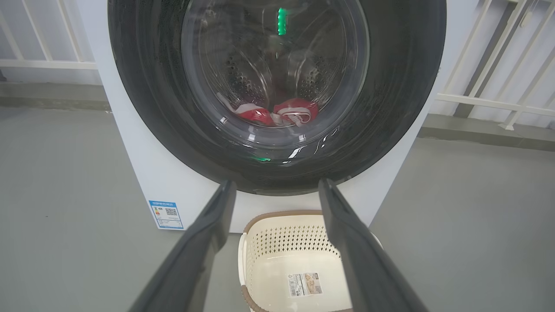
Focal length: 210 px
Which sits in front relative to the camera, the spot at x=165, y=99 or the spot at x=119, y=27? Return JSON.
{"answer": "spot at x=119, y=27"}
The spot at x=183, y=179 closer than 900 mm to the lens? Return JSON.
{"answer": true}
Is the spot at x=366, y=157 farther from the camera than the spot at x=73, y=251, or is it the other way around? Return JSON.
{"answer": "spot at x=73, y=251"}
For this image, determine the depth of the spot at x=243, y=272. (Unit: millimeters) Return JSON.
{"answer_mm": 385}
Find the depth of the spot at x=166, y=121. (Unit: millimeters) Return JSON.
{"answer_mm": 369}
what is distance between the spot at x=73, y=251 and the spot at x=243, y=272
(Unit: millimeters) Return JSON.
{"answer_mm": 507}
